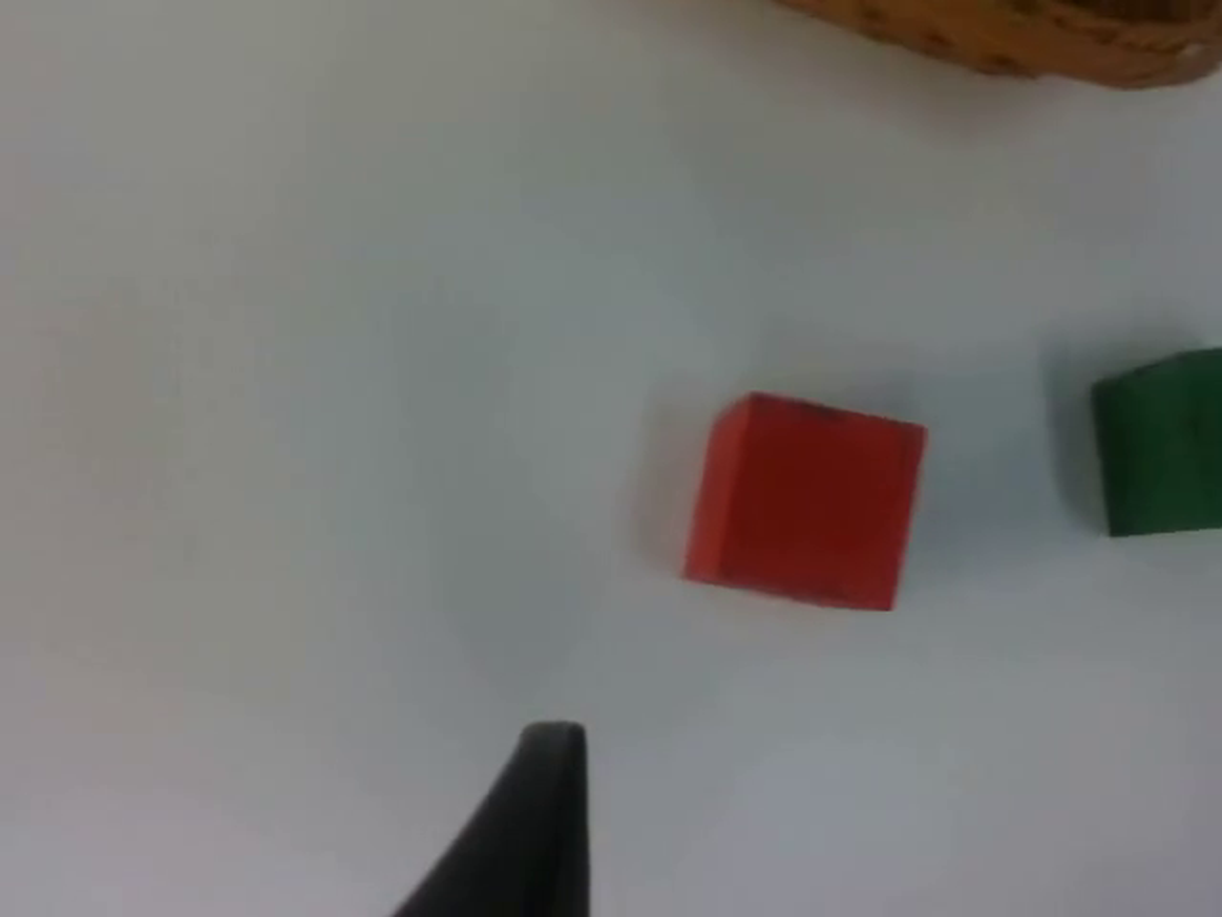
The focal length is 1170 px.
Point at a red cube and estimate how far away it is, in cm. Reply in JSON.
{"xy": [804, 511], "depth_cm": 30.5}
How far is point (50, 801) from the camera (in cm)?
32.4
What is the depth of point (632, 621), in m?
0.347
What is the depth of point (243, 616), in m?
0.335
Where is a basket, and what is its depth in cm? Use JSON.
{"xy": [1110, 42], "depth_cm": 30.7}
